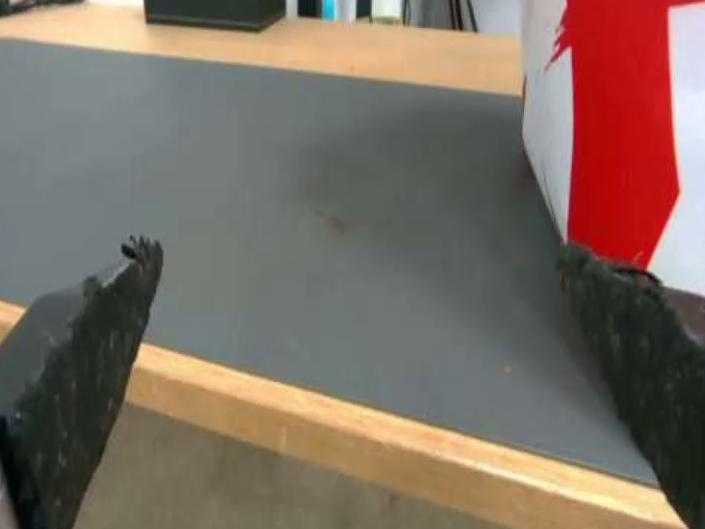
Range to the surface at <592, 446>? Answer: 21.3 centimetres
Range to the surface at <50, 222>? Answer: 31.5 centimetres
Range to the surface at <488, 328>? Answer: 26.2 centimetres
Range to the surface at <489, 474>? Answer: 20.6 centimetres
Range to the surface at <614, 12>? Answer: 20.4 centimetres
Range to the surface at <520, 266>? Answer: 30.4 centimetres
